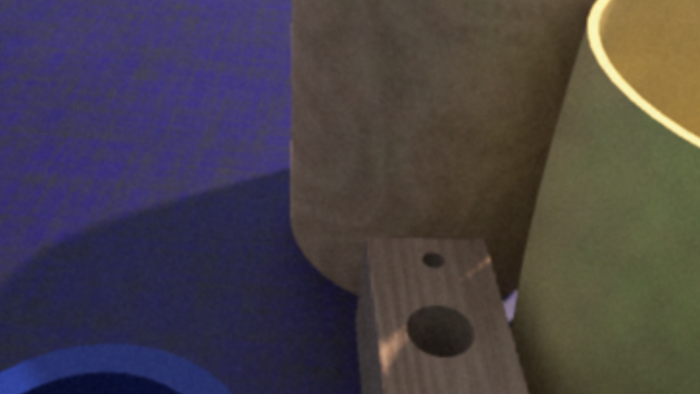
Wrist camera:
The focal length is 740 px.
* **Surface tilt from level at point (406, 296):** 0 degrees
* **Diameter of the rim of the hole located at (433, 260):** 0.007 metres
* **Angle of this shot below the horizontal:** 39 degrees
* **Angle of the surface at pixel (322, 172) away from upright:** 1 degree
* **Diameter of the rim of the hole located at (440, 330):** 0.021 metres
